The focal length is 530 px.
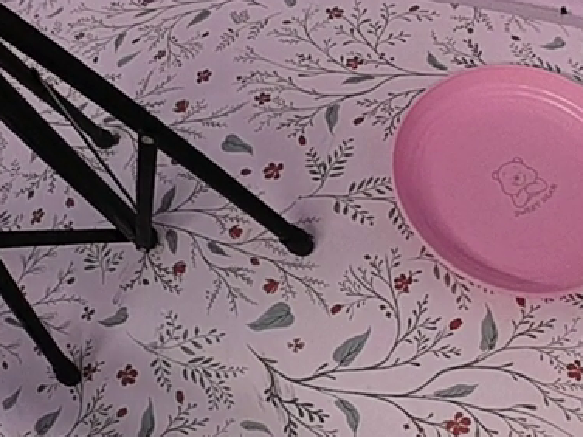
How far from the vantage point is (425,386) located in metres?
0.330

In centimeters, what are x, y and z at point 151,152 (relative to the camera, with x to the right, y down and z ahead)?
(-7.7, -3.7, 28.6)

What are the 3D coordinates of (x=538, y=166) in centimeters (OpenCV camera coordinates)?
(19.1, -4.3, 37.9)

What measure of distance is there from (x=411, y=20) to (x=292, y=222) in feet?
0.784

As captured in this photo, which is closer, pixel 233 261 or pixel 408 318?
pixel 408 318

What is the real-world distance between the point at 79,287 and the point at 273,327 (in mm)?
177

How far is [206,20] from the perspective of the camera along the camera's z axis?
0.544 metres

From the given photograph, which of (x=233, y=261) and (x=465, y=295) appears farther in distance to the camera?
(x=233, y=261)

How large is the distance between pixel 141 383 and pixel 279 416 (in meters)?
0.110

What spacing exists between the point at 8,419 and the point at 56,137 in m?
0.254

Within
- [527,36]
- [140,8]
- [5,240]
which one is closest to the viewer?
[5,240]

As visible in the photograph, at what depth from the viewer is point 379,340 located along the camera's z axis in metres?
0.351

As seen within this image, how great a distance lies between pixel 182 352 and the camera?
1.235ft

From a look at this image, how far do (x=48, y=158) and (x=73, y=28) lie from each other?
1.276ft

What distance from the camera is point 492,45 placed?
0.450 metres

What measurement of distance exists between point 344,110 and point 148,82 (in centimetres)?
21.0

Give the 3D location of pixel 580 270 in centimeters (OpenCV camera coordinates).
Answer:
(20.4, 3.2, 33.3)

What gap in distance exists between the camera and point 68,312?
1.355ft

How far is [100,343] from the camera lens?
393 mm

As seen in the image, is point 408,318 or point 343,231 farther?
point 343,231

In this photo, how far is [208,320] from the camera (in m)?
0.384

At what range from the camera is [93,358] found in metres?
0.388

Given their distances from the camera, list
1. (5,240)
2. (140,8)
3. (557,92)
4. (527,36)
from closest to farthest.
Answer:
(5,240) < (557,92) < (527,36) < (140,8)
